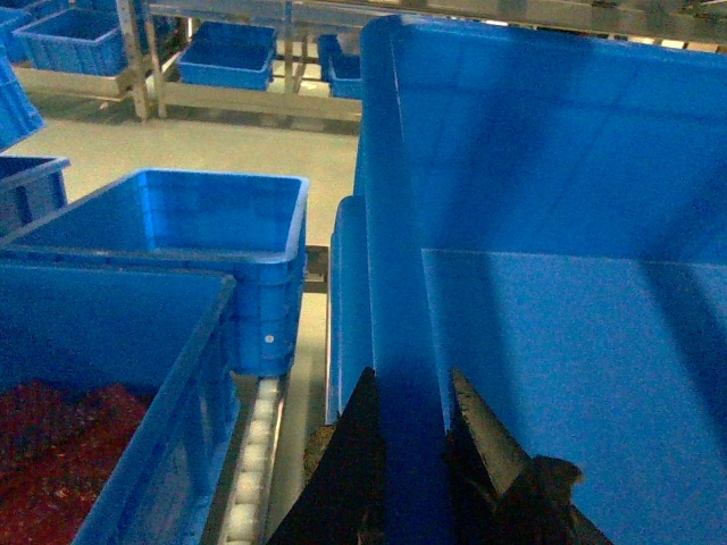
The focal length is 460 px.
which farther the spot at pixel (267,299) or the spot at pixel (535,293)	the spot at pixel (267,299)
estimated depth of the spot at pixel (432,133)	25.6 cm
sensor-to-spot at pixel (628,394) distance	28.6 cm
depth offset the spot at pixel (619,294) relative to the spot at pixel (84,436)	-8.0 cm
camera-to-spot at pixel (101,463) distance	39.4 cm
